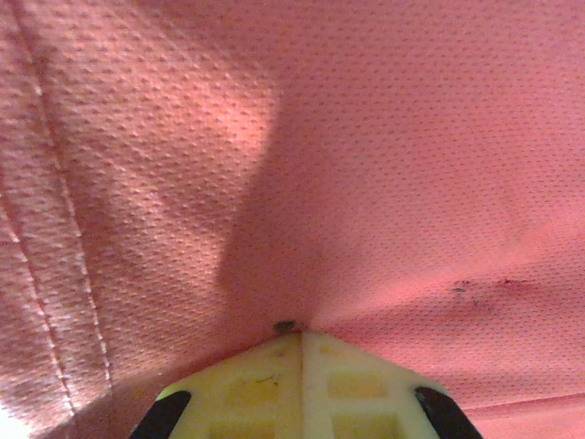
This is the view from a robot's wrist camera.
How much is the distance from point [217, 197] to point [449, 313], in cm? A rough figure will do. Straight line: 7 cm.
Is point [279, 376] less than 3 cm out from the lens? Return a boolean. false
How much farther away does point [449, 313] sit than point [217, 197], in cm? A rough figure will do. Point [449, 313] sits 3 cm further back.
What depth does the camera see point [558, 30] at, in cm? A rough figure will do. Approximately 7 cm.
